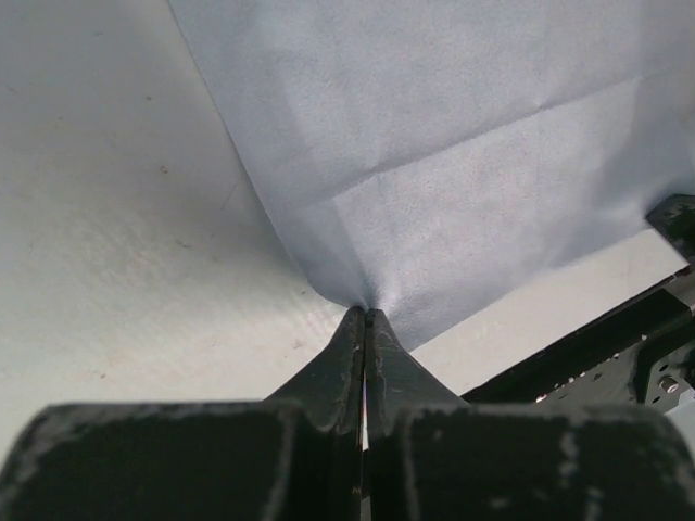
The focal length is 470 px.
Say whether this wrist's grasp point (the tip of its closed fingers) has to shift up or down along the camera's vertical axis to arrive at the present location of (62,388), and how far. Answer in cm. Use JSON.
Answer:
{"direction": "down", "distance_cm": 1.9}

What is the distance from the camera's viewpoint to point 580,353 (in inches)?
9.87

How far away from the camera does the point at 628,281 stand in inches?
8.39

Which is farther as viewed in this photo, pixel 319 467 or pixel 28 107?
pixel 28 107

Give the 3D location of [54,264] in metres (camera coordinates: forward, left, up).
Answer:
(0.118, 0.072, -0.001)

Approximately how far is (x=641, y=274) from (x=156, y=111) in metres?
0.21

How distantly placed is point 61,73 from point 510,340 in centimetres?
18.8

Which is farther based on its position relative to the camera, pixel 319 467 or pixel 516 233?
pixel 516 233

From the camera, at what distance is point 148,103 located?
0.10 metres

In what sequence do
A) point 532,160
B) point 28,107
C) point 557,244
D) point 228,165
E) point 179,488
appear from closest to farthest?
point 179,488, point 28,107, point 228,165, point 532,160, point 557,244

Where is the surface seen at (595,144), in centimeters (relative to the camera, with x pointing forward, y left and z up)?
(15.2, -8.4, 3.9)

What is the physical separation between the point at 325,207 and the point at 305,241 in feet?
0.04

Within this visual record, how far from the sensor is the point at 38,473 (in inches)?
1.22

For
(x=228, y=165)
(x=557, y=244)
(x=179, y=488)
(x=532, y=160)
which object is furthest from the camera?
(x=557, y=244)

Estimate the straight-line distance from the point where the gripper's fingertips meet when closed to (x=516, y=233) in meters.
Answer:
0.06

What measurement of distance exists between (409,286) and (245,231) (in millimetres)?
59

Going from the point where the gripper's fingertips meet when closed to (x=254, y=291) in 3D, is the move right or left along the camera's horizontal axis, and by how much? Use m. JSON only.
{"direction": "left", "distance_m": 0.034}

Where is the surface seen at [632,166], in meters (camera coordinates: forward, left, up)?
(0.162, -0.103, 0.034)

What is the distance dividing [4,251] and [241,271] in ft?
0.18

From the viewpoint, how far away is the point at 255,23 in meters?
0.10

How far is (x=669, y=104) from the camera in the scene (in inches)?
6.07

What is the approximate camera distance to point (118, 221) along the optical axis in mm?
117

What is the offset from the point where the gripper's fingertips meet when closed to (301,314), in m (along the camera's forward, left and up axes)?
(0.006, 0.021, 0.001)

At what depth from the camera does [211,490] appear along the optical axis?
0.098 ft

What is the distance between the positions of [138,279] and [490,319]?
135 millimetres

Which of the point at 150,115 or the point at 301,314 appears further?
the point at 301,314

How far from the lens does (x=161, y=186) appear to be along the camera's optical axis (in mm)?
115
